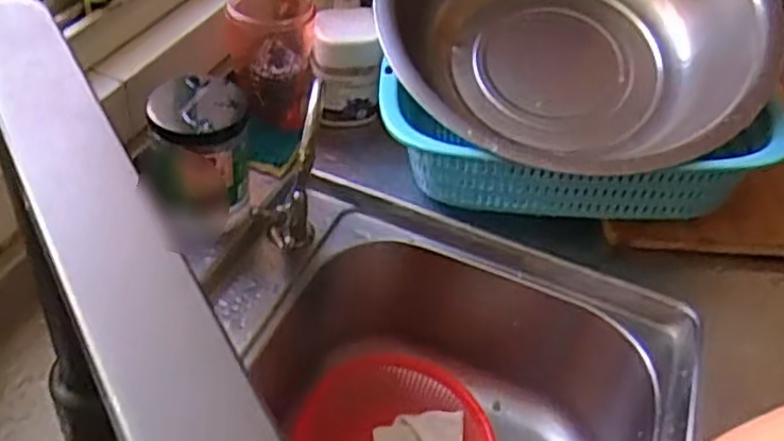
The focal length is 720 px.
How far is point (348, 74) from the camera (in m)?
0.725
